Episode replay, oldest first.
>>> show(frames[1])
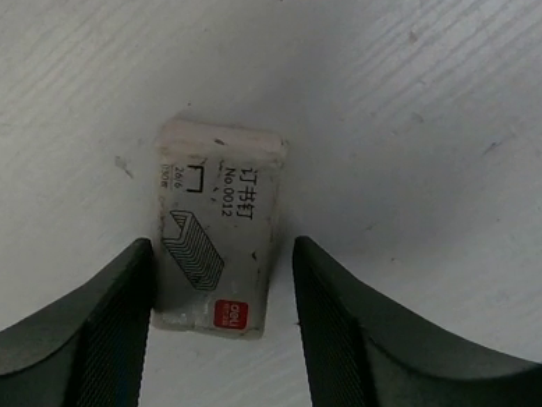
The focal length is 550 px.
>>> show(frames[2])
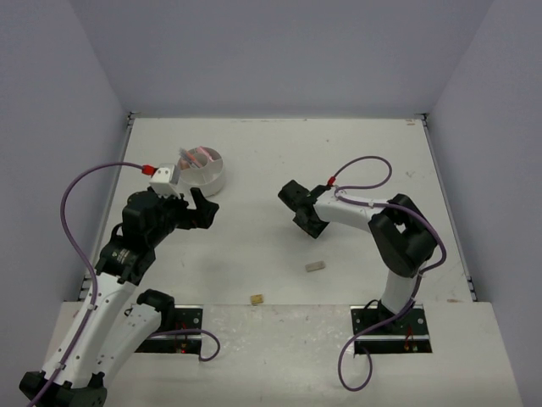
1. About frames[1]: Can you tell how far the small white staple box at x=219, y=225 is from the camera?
~13.2 centimetres
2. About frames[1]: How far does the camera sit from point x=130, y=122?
~13.9 centimetres
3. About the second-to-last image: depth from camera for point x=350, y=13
~12.8 centimetres
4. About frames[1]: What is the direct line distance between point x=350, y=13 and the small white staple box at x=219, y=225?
~5.9 centimetres
